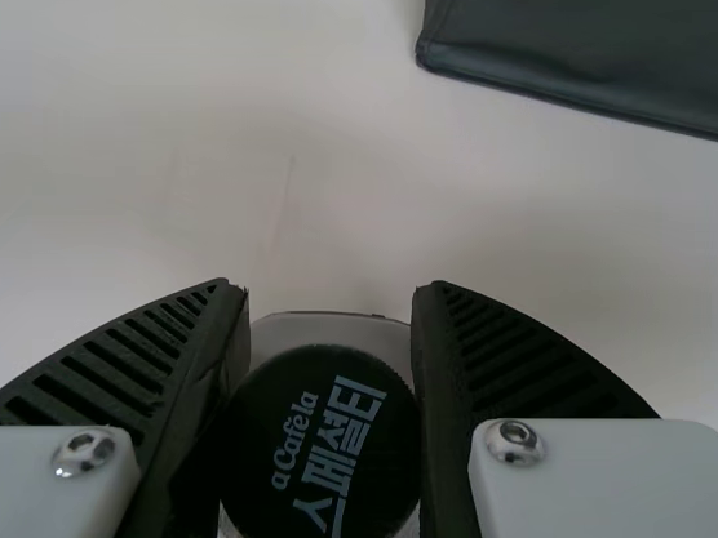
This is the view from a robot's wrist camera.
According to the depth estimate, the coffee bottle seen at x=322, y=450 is 9 cm from the camera.
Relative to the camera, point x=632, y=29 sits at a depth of 25 cm.
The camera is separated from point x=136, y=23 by 28 cm.
